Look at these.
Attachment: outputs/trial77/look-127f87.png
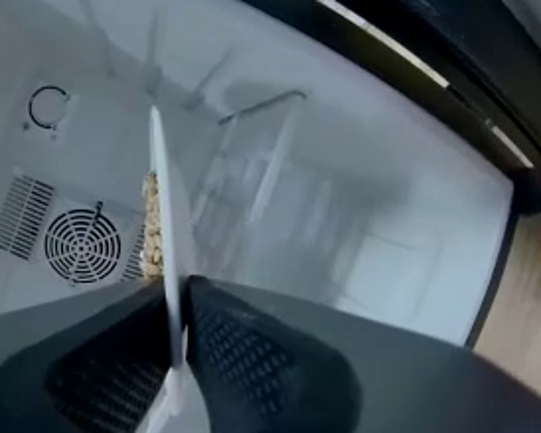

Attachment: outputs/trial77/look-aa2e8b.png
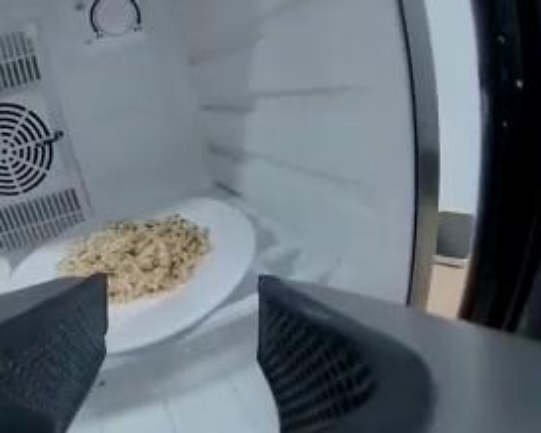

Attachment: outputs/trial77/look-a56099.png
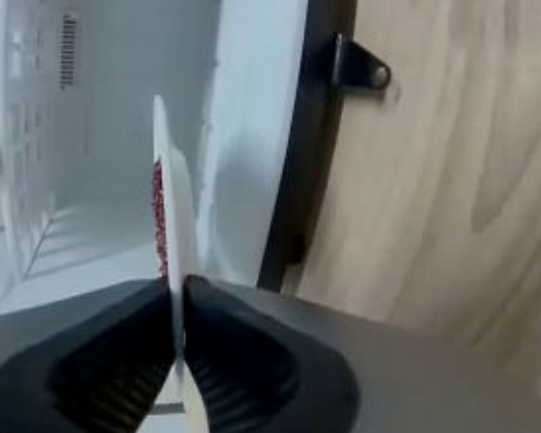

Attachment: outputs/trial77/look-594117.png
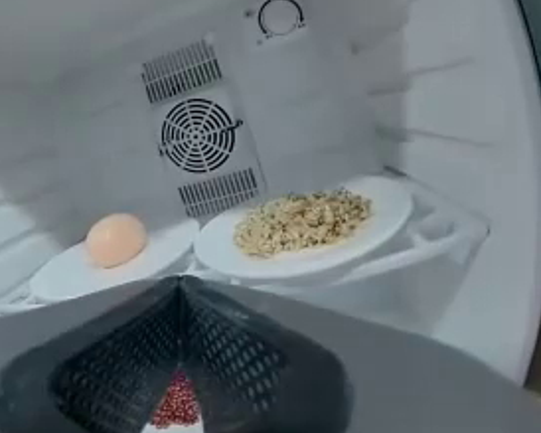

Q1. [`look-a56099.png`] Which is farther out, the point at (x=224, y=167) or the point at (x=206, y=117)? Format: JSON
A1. {"result": "point at (x=206, y=117)"}

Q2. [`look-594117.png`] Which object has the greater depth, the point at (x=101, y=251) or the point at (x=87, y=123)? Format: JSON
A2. {"result": "point at (x=87, y=123)"}

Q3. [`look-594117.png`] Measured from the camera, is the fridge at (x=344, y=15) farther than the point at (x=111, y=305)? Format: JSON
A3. {"result": true}

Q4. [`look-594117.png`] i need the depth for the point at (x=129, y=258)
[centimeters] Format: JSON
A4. {"result_cm": 23.3}

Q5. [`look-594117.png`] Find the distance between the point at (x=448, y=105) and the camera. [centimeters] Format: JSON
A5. {"result_cm": 15.5}

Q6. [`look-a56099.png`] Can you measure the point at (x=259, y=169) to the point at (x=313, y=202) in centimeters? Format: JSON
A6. {"result_cm": 5.8}

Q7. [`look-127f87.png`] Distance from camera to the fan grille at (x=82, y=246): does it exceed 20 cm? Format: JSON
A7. {"result": true}

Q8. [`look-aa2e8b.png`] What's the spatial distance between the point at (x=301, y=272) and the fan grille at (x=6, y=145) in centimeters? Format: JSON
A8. {"result_cm": 24.5}

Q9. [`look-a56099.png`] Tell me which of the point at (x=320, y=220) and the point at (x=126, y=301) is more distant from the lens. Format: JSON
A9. {"result": "point at (x=320, y=220)"}

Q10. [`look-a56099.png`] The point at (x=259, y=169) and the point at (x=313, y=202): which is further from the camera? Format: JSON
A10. {"result": "point at (x=313, y=202)"}

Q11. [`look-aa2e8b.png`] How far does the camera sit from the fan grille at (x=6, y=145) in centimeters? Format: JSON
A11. {"result_cm": 17.9}

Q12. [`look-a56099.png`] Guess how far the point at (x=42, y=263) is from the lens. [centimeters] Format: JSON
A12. {"result_cm": 21.6}

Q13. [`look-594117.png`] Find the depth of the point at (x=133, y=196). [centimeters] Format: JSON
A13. {"result_cm": 33.2}

